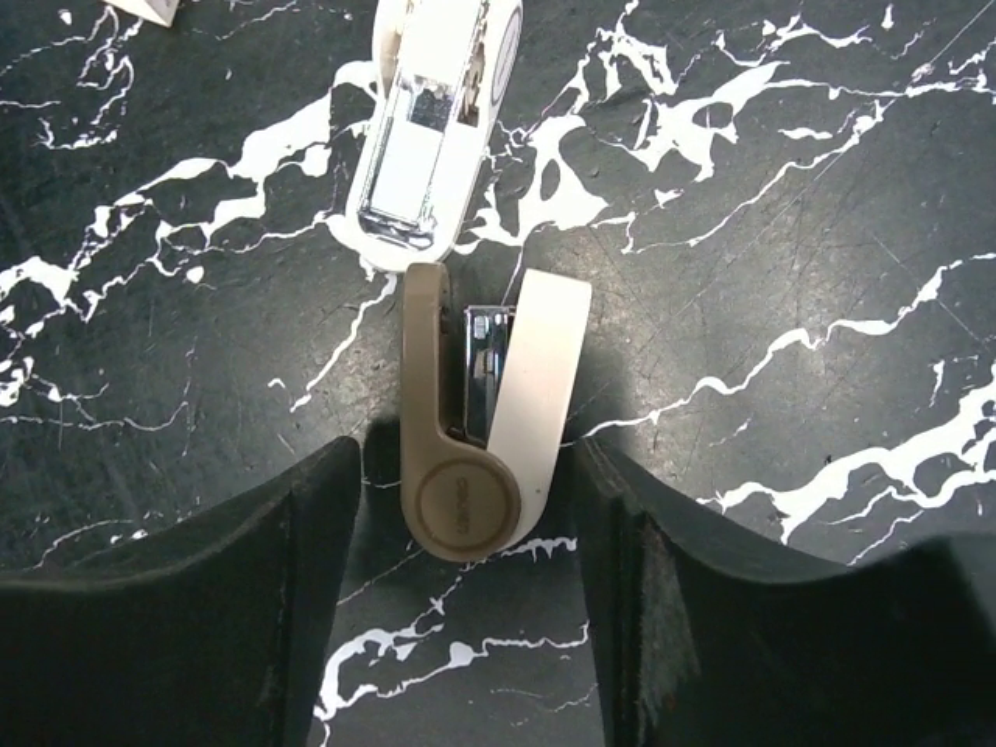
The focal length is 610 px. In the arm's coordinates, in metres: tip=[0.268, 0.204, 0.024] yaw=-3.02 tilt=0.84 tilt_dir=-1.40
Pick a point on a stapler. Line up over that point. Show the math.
Stapler: at (444, 53)
Going straight down, the gripper lands at: (465, 448)
Offset right in the image ≈ -0.003 m
Offset up in the image ≈ 0.087 m
Image right, in the arm's axes = (cos(yaw), sin(yaw)) = (cos(-3.02), sin(-3.02)) = (-0.993, -0.121)
Image up, in the arm's axes = (-sin(yaw), cos(yaw)) = (0.121, -0.993)
Move = offset right · image right + offset up · image up = -0.003 · (-0.993, -0.121) + 0.087 · (0.121, -0.993) = (0.014, -0.086) m
New position = tip + move = (0.268, 0.204) + (0.014, -0.086) = (0.282, 0.118) m
Length of the move = √(0.014² + (-0.086)²) = 0.087 m
Lined up already (within 0.02 m)? 0.087 ≥ 0.02, so no
